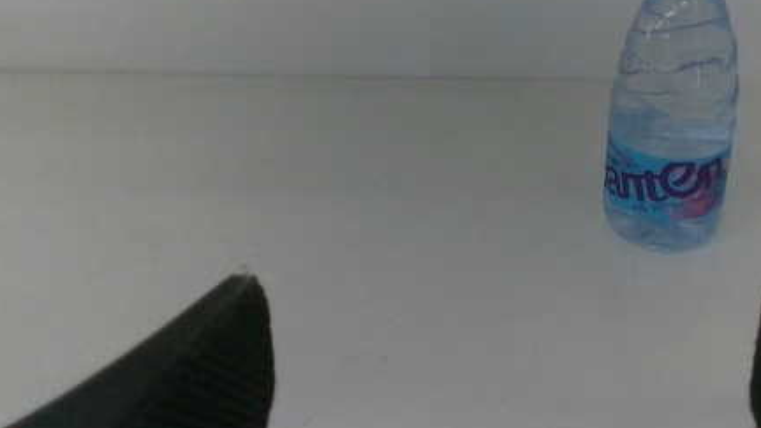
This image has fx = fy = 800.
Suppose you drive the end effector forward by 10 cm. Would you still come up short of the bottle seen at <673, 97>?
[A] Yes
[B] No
A
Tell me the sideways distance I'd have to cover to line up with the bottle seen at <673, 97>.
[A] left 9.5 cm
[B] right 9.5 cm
B
